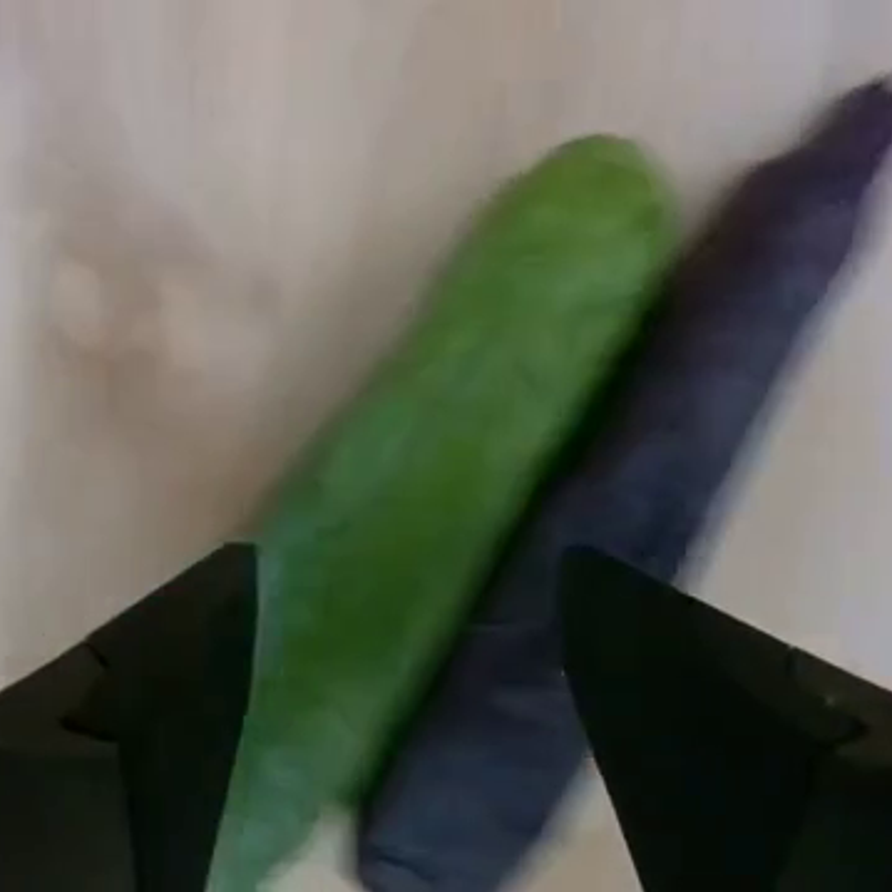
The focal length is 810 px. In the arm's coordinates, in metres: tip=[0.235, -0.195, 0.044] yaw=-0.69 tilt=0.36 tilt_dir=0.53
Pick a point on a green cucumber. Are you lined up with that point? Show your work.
Green cucumber: at (403, 495)
Going straight down, the gripper lands at: (371, 566)
Offset right in the image ≈ 0.005 m
Offset up in the image ≈ 0.012 m
Image right, in the arm's axes = (cos(yaw), sin(yaw)) = (cos(-0.69), sin(-0.69)) = (0.771, -0.637)
Image up, in the arm's axes = (-sin(yaw), cos(yaw)) = (0.637, 0.771)
Move = offset right × image right + offset up × image up = 0.005 × (0.771, -0.637) + 0.012 × (0.637, 0.771) = (0.011, 0.006) m
Goal = tip + move = (0.235, -0.195) + (0.011, 0.006) = (0.246, -0.189) m
Distance to move = √(0.011² + 0.006²) = 0.013 m
Lined up (within 0.02 m)? 0.013 < 0.02, so yes
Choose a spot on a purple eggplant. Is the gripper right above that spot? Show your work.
Purple eggplant: at (485, 761)
Going straight down, the gripper lands at: (371, 566)
Offset right in the image ≈ 0.021 m
Offset up in the image ≈ -0.036 m
Image right, in the arm's axes = (cos(yaw), sin(yaw)) = (cos(-0.69), sin(-0.69)) = (0.771, -0.637)
Image up, in the arm's axes = (-sin(yaw), cos(yaw)) = (0.637, 0.771)
Move = offset right × image right + offset up × image up = 0.021 × (0.771, -0.637) + (-0.036) × (0.637, 0.771) = (-0.007, -0.041) m
Goal = tip + move = (0.235, -0.195) + (-0.007, -0.041) = (0.228, -0.236) m
Distance to move = √((-0.007)² + (-0.041)²) = 0.042 m
Lined up (within 0.02 m)? 0.042 ≥ 0.02, so no
